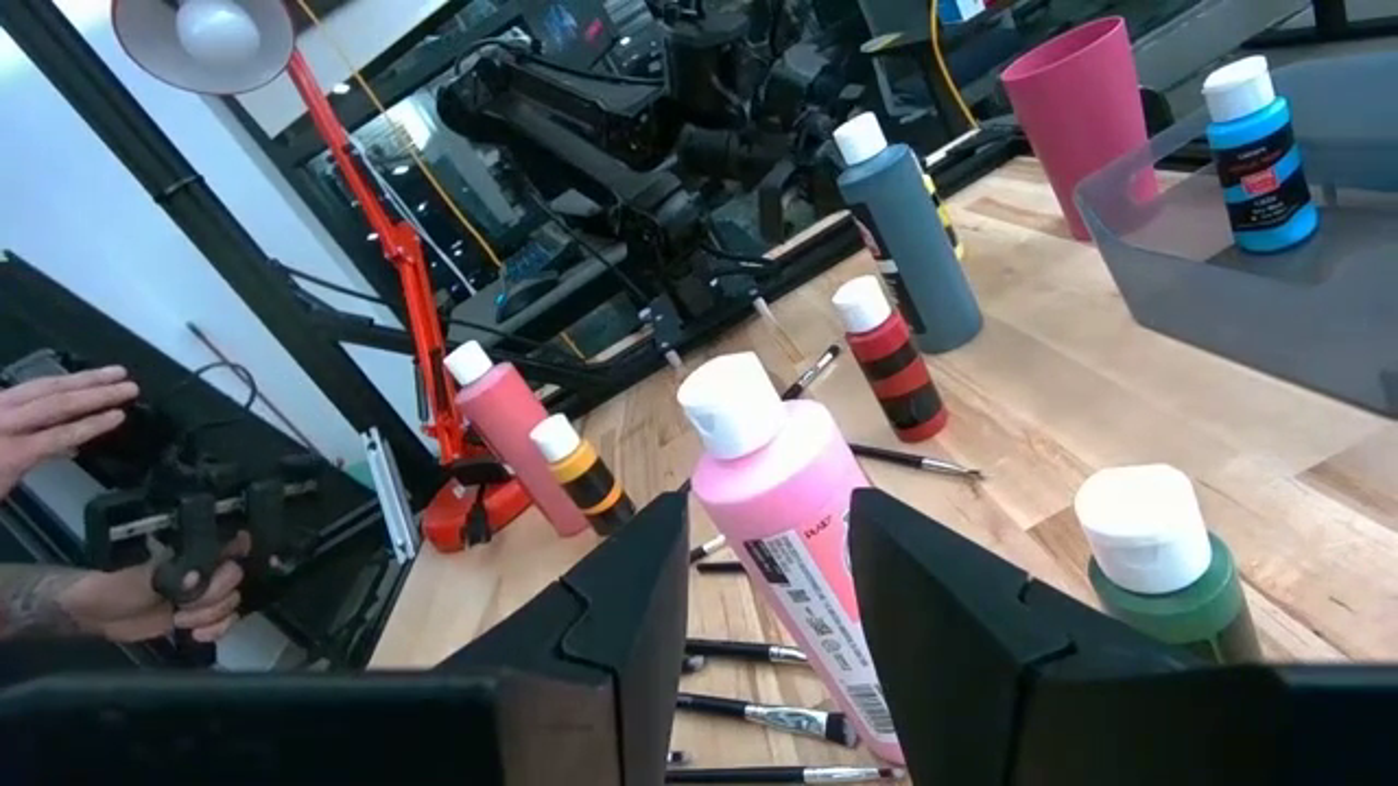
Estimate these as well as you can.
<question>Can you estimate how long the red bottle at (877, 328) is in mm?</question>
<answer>106 mm</answer>
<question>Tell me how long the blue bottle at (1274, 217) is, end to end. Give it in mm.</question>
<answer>105 mm</answer>
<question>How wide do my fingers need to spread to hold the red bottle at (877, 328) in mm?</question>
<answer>32 mm</answer>
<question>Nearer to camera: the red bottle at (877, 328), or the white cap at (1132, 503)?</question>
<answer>the white cap</answer>
